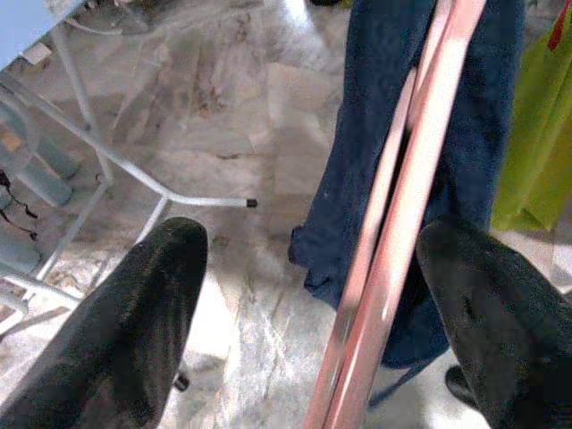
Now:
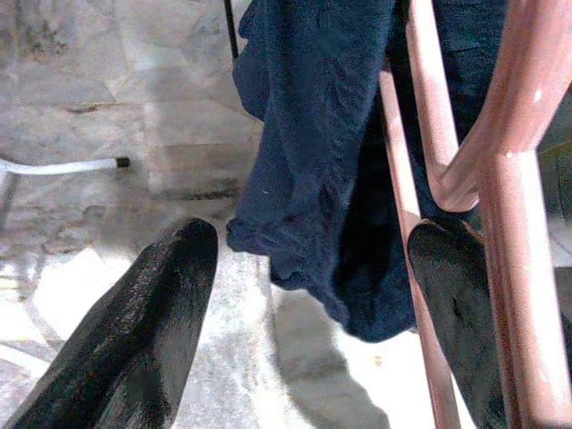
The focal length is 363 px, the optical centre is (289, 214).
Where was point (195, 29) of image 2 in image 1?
[330, 98]
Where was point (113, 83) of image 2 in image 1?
[255, 137]
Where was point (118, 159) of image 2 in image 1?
[248, 200]
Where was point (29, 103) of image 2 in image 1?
[190, 147]
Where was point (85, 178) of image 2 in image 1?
[219, 212]
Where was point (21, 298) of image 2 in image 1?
hidden
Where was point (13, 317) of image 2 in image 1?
hidden
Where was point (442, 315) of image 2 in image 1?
on the gripper
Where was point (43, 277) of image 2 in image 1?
hidden
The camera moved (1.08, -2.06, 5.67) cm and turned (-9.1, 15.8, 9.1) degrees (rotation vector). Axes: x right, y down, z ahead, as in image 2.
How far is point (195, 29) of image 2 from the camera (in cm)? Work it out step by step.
In image 1: (330, 98)
Lens distortion: small
Without the rotation = (330, 98) rotated by (9.1, -15.8, -9.1) degrees = (203, 31)
Shift in x = 203 − 195 = 8 px, too small to triangulate
Depth by eye ≈ 102.6 cm
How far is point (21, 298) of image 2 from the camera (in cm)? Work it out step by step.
In image 1: hidden, so can't triangulate
Depth by eye ≈ 72.7 cm
